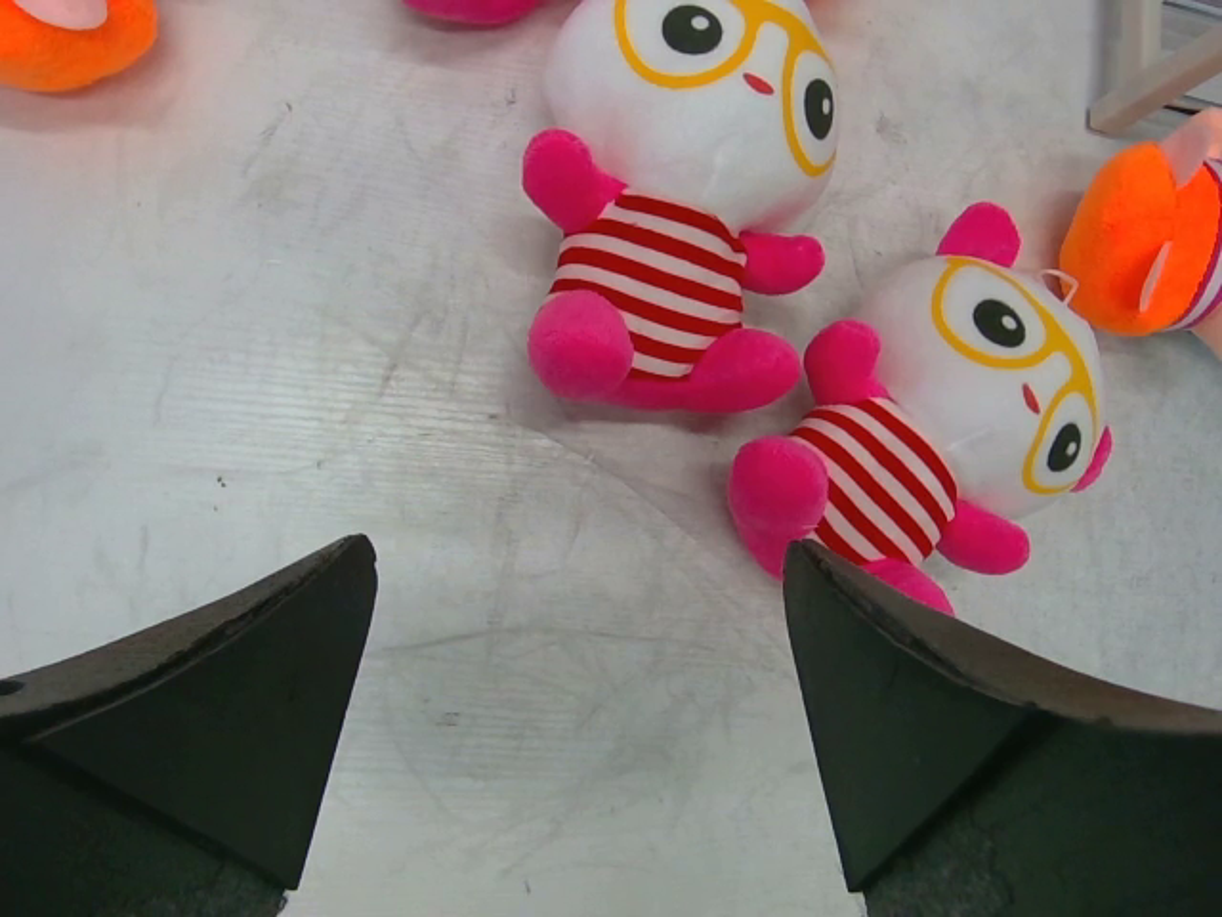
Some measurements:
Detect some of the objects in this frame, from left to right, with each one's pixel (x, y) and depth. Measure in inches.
1. pink panda plush toy: [678, 163], 10.8 in
2. pink panda plush toy: [963, 398], 11.7 in
3. orange plush toy: [1142, 247], 13.4 in
4. white metal frame: [1150, 81], 14.8 in

